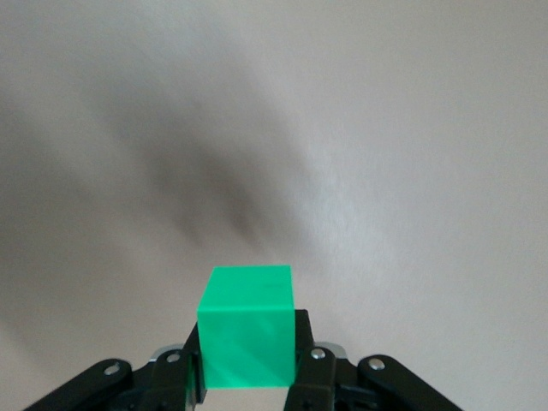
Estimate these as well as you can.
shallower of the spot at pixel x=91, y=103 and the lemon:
no lemon visible
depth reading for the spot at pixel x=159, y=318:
10.2in
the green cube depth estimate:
4.7in
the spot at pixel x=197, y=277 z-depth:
10.0in
